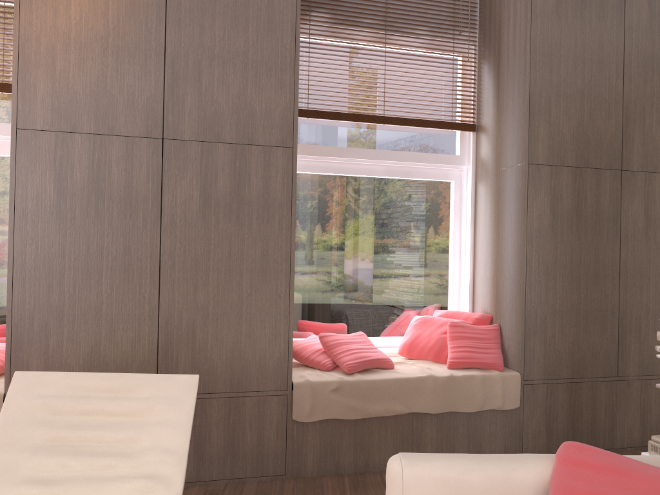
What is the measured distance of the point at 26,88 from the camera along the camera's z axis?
2773 mm

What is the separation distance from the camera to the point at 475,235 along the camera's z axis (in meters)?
4.03

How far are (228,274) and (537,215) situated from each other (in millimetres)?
1899

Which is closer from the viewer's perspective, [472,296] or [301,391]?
[301,391]

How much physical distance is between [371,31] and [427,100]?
0.60 m

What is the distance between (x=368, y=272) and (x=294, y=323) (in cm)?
63

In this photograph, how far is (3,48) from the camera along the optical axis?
3.26 meters

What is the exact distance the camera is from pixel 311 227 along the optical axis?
3871 mm

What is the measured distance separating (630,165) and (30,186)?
138 inches

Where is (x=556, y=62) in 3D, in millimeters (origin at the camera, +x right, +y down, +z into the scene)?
(1398, -1139, 3527)

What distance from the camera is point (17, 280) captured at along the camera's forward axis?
2761 mm

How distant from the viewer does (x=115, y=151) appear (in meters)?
2.87

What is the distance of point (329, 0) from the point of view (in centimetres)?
378

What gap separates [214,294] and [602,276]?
7.89ft

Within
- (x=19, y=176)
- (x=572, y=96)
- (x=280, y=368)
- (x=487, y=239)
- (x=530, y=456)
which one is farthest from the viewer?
(x=487, y=239)

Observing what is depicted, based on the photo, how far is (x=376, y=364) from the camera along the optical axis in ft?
11.1

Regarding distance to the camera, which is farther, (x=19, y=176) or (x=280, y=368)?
(x=280, y=368)

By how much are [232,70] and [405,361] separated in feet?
6.74

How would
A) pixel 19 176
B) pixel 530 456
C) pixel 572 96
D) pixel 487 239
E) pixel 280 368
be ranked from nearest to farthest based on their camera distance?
pixel 530 456
pixel 19 176
pixel 280 368
pixel 572 96
pixel 487 239

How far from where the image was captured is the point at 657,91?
12.2ft

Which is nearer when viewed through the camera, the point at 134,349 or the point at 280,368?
the point at 134,349

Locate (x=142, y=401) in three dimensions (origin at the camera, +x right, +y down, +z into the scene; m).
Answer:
(-0.70, 0.57, 2.13)

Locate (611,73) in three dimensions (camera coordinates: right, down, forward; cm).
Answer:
(179, -110, 363)
